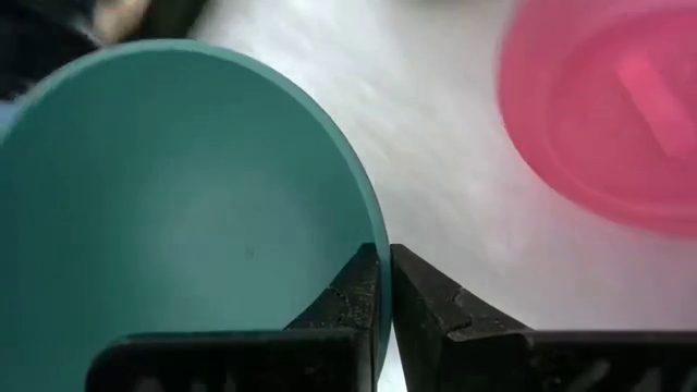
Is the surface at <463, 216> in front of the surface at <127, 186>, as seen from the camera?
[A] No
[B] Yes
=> A
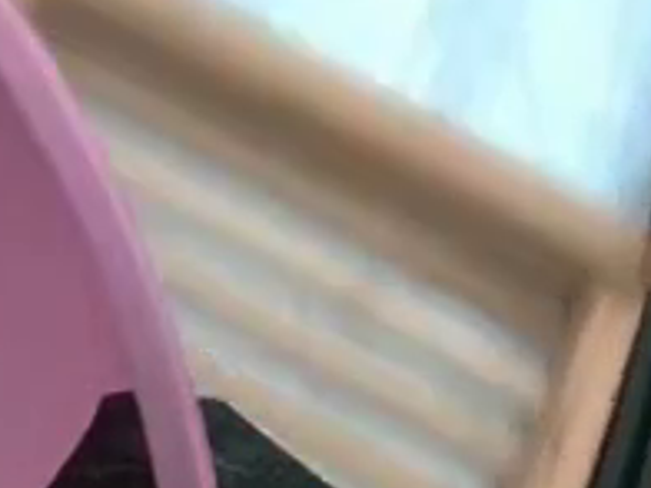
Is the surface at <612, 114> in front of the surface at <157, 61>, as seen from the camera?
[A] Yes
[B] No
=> B
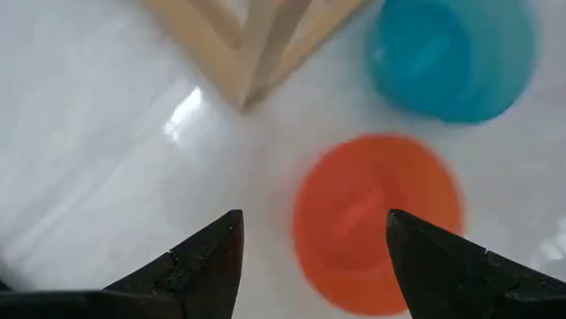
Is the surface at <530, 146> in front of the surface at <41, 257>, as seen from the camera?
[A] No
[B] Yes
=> A
